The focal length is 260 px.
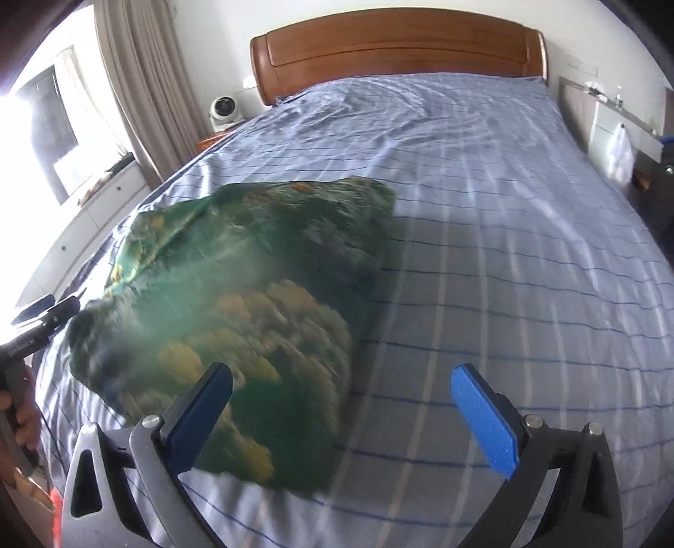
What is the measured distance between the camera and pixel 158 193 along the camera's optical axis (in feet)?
2.243

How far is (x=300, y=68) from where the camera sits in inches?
46.24

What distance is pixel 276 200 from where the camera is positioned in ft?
0.711

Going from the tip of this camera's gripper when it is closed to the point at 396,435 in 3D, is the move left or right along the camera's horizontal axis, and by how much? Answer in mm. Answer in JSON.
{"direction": "right", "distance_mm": 42}

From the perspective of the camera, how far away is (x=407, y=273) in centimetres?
28.2

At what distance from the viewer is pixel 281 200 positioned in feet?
0.722

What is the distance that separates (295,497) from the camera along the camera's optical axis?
15.0 centimetres

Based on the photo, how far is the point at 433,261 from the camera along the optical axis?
28.8 cm

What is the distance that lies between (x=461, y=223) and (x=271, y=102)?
1727 mm

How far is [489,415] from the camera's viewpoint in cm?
7.3

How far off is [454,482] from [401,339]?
137 millimetres

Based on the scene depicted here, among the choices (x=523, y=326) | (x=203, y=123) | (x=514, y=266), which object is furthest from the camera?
(x=203, y=123)

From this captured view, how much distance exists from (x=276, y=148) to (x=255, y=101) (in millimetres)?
1384

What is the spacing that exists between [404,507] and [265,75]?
6.630 feet

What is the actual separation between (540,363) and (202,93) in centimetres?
253.0

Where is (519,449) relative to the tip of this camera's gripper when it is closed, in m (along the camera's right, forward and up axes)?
(0.053, -0.076, -0.012)

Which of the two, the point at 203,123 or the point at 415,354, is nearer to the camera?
the point at 415,354

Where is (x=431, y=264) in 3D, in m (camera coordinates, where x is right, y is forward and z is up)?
(0.105, 0.285, 0.030)

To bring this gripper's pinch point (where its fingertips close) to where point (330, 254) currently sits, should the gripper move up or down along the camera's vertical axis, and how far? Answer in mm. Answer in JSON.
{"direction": "up", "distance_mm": 66}

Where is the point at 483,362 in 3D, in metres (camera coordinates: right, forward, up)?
(0.126, 0.196, -0.063)

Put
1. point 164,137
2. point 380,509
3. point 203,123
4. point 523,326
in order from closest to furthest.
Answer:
point 380,509 → point 523,326 → point 164,137 → point 203,123

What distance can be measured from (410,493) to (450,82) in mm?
1517

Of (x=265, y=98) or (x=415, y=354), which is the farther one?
(x=265, y=98)

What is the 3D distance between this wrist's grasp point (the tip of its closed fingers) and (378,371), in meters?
0.098

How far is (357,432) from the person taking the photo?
184 mm

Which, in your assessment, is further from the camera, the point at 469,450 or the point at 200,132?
the point at 200,132

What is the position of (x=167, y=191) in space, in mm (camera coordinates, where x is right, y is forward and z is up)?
(-521, 617, 299)
